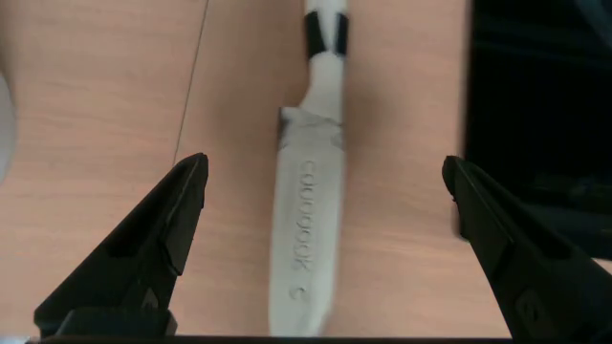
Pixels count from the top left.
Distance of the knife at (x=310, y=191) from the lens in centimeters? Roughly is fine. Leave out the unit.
20

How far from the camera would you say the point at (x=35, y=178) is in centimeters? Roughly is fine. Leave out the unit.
21

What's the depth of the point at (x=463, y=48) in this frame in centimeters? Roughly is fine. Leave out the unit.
24

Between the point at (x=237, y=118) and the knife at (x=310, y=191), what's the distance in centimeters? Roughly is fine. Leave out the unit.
7

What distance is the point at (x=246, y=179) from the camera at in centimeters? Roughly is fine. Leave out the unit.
21

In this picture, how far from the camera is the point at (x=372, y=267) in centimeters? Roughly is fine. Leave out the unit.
21

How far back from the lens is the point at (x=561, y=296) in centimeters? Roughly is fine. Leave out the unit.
7

